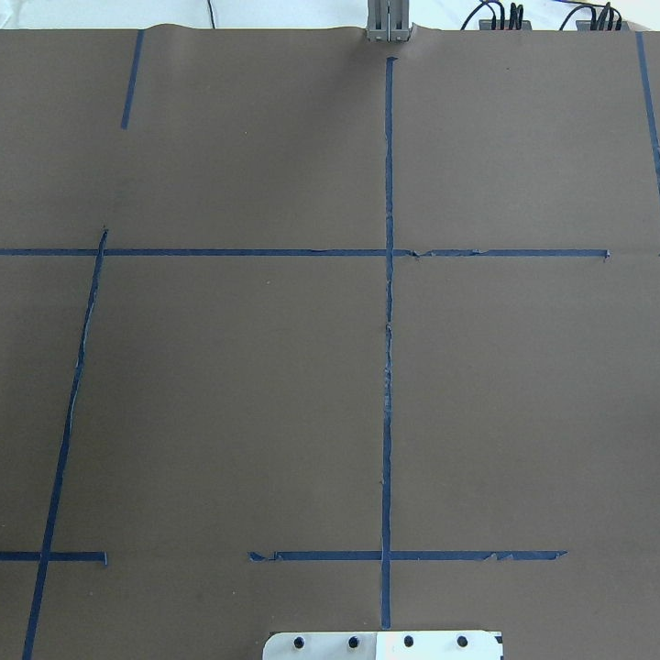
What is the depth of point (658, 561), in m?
0.757
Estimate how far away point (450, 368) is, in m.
0.841
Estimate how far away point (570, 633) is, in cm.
73.1
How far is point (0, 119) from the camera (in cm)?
97.5
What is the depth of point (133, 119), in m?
0.973
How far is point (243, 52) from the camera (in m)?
1.021
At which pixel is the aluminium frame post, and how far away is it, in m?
(388, 20), 0.989 m
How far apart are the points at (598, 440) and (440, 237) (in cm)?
34.8
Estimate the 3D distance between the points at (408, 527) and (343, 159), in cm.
53.5
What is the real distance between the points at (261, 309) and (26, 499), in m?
0.366
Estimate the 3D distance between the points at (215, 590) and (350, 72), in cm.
77.6
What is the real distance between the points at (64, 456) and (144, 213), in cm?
35.3
